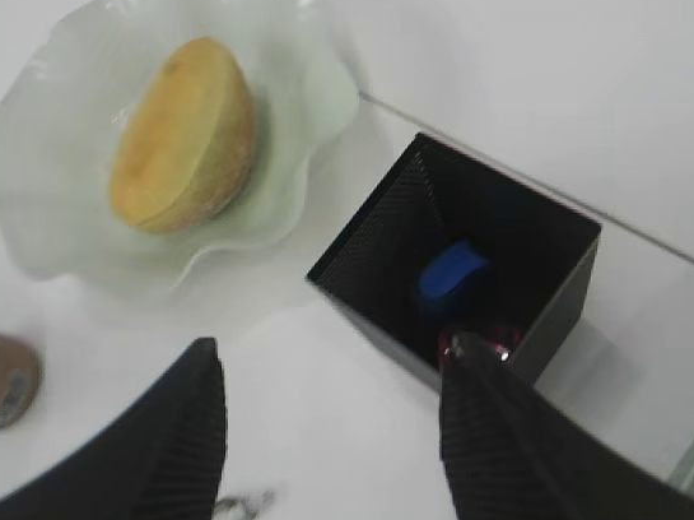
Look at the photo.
Depth of the white desk located at (586, 79) from the viewer? -> 13.5 inches
The pale green plate located at (64, 216) closer than 6 inches to the lens? (yes/no) -> no
Depth estimate for the point at (162, 456), please. -> 3.2 inches
Depth difference? the point at (97, 101) vs. the golden-brown bread located at (186, 137). -> 3.3 inches
Which of these is closer to the viewer: the point at (152, 29) or the point at (250, 338)? -> the point at (250, 338)
How far back from the lens is the point at (639, 191)? -> 12.2 inches
camera to the point at (381, 435) distance pls -> 11.8 inches
how far the white desk located at (586, 79) from the golden-brown bread located at (186, 137) -> 8.6 inches
